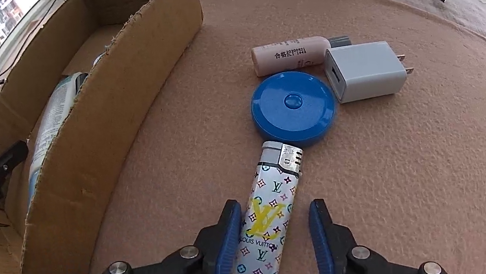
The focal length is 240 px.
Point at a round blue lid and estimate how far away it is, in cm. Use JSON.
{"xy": [291, 106], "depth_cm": 13.9}
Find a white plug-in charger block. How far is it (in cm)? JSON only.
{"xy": [367, 70], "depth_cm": 13.8}
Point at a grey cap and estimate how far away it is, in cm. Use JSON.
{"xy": [342, 40], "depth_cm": 15.9}
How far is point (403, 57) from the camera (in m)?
0.169
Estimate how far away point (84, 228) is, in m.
0.103
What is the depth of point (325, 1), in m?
0.206
